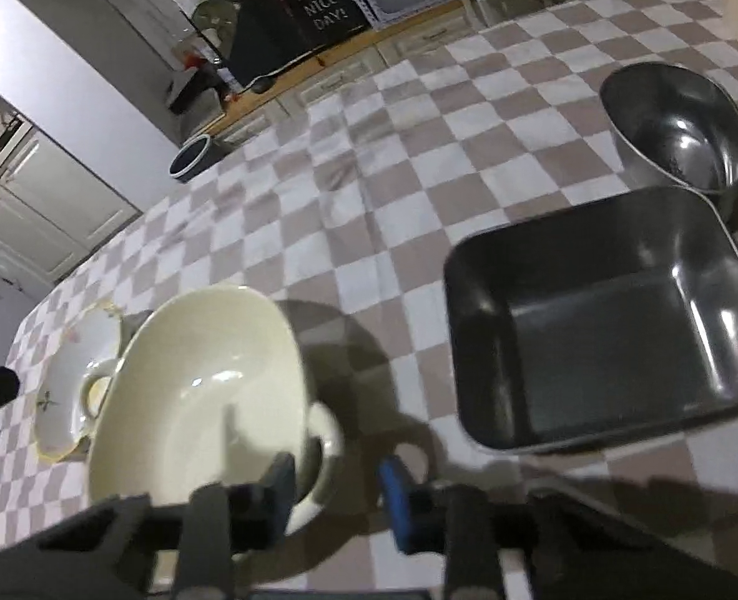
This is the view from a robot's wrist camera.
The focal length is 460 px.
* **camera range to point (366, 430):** 0.8 feet.
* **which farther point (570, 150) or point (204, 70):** Point (204, 70).
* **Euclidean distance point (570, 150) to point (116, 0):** 8.1 feet.
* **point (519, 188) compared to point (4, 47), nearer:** Point (519, 188).
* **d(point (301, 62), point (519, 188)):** 6.4 feet.
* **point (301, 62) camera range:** 6.2 feet.
